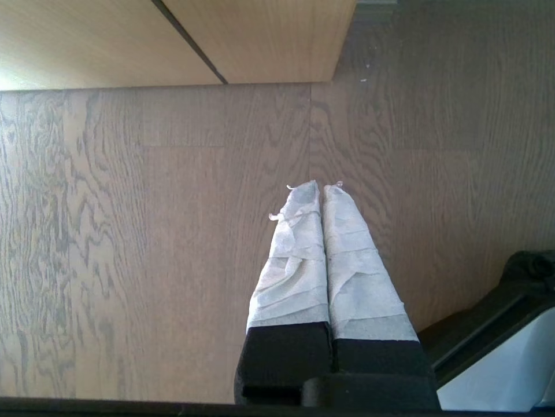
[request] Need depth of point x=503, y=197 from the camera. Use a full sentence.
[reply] From the lens, point x=503, y=197 is about 57.1 cm away.
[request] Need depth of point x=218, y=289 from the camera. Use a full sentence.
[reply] From the lens, point x=218, y=289 is about 60.7 cm away.
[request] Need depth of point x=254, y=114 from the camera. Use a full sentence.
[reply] From the lens, point x=254, y=114 is about 57.9 cm away.
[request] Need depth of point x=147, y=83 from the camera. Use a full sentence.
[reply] From the lens, point x=147, y=83 is about 54.2 cm away.
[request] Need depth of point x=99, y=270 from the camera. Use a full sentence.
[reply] From the lens, point x=99, y=270 is about 61.6 cm away.
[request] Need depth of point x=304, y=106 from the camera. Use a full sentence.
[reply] From the lens, point x=304, y=106 is about 57.4 cm away.
